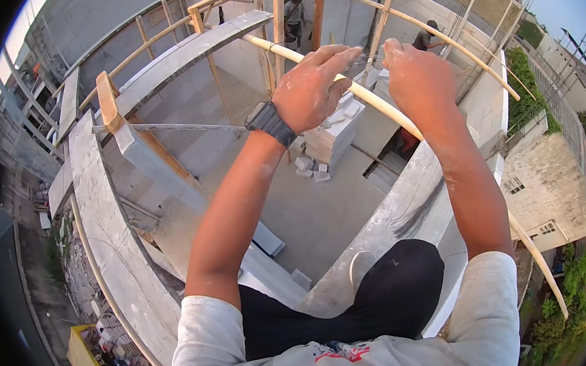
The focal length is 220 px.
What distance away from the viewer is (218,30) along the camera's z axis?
4.319ft

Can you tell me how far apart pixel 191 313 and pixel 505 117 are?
7.178ft

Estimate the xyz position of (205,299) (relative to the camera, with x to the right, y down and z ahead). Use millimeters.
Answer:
(-121, 157, 244)

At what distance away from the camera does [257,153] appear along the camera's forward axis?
26.9 cm

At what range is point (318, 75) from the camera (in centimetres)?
24.3

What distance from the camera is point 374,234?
0.740m

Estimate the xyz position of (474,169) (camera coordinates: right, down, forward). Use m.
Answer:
(0.210, -0.014, 0.184)

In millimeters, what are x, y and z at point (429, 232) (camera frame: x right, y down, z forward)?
(537, 201, 712)

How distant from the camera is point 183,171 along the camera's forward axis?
8.115 feet

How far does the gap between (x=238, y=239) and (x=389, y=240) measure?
62.4cm

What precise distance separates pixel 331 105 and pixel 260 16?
1.657 meters

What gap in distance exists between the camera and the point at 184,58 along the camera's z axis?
3.855ft

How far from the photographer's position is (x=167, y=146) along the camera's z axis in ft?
6.391

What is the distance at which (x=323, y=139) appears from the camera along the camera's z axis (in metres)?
2.190

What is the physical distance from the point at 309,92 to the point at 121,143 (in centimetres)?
105.6

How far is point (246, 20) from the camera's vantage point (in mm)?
1328

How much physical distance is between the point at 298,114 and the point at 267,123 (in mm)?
41
